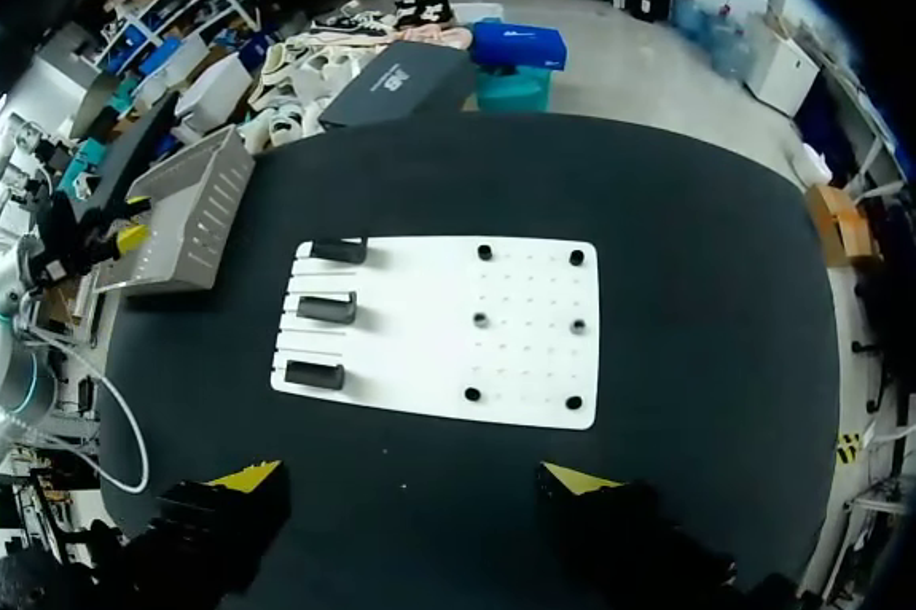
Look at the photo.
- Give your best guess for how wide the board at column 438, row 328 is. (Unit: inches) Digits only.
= 6.3
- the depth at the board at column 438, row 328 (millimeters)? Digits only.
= 281
